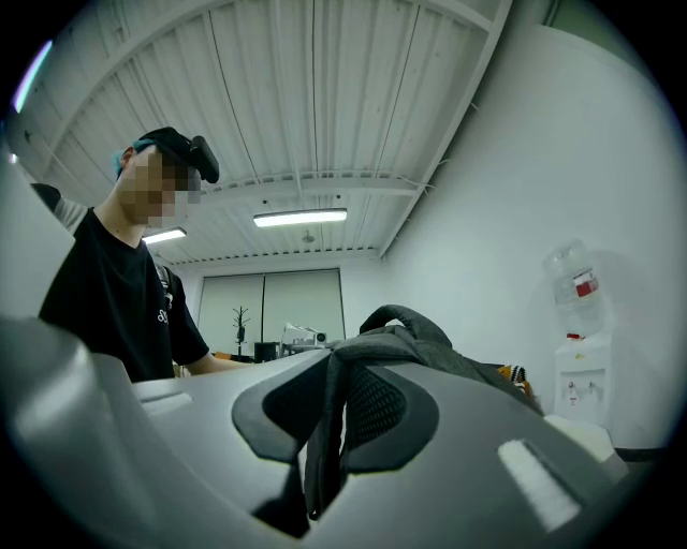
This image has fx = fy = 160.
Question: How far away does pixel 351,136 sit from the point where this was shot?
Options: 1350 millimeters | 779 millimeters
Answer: 1350 millimeters

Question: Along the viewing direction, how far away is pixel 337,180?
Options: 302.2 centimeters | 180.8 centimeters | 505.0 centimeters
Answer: 180.8 centimeters

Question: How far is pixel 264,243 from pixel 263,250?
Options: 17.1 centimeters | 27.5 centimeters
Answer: 27.5 centimeters

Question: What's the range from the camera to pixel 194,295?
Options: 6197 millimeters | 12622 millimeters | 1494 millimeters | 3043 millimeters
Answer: 3043 millimeters

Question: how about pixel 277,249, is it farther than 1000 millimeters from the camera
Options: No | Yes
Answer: Yes

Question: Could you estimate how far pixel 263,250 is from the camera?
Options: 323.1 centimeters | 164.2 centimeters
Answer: 323.1 centimeters

